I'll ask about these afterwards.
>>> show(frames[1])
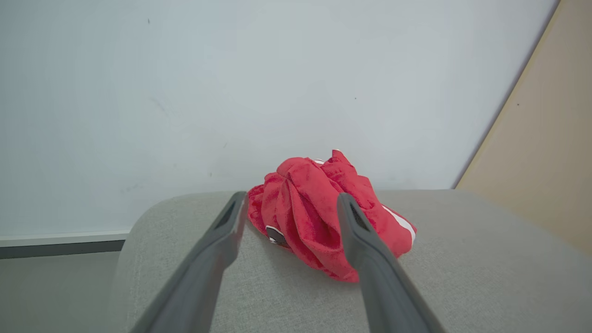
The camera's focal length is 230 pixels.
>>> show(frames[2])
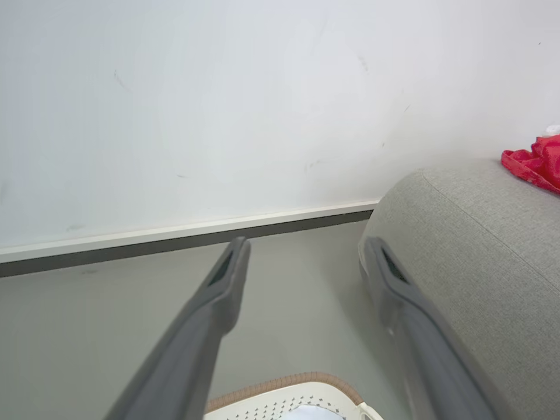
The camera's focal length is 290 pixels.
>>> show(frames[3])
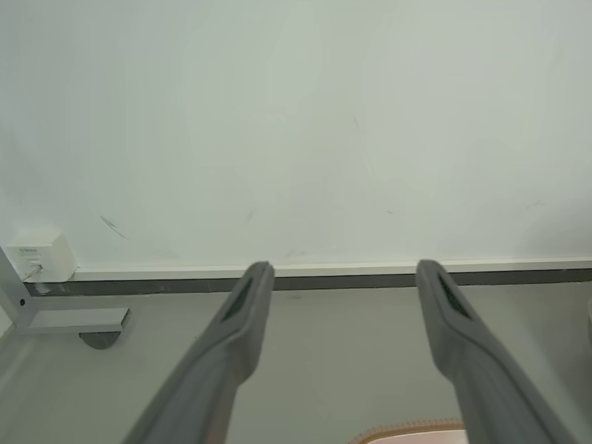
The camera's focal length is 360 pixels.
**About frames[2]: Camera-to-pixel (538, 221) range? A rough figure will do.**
approximately 14 inches

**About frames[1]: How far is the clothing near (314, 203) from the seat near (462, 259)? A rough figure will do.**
approximately 11 inches

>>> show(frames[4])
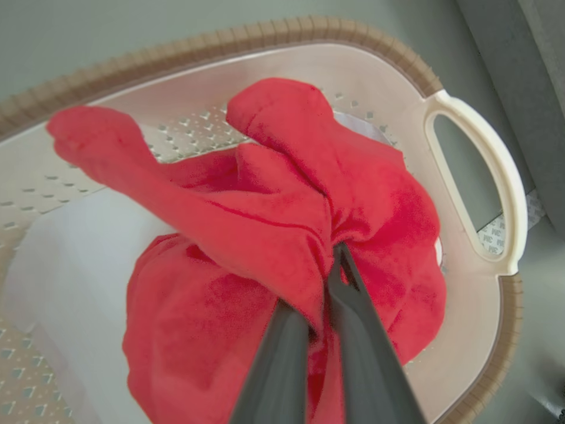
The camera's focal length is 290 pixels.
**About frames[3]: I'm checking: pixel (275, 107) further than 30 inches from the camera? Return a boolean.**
false

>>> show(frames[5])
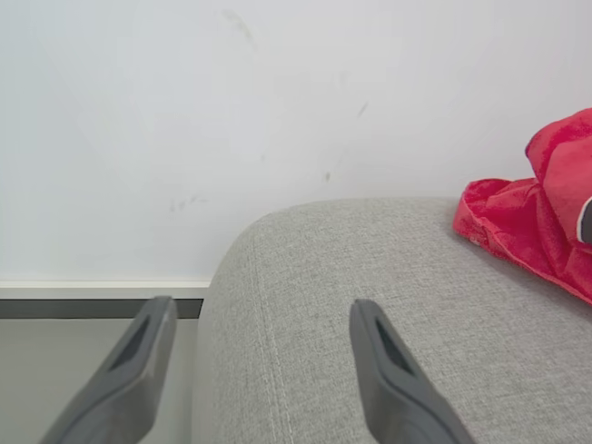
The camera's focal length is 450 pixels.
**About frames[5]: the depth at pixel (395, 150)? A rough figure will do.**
approximately 24 inches

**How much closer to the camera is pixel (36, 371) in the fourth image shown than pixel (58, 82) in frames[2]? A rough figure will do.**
9 inches

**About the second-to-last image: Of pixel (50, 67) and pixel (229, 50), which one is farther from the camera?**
pixel (50, 67)

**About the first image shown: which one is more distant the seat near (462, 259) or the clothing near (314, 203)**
the seat

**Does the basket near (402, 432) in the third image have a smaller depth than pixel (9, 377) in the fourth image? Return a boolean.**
false

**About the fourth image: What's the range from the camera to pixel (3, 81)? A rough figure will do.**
approximately 10 inches

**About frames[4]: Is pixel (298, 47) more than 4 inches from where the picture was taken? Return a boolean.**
true

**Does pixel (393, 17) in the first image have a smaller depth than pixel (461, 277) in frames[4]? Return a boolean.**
false

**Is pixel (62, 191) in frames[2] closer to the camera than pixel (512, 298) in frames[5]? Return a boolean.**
false

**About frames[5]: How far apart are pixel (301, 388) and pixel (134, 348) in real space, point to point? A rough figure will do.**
approximately 5 inches

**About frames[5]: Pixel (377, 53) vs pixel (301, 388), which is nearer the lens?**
pixel (301, 388)

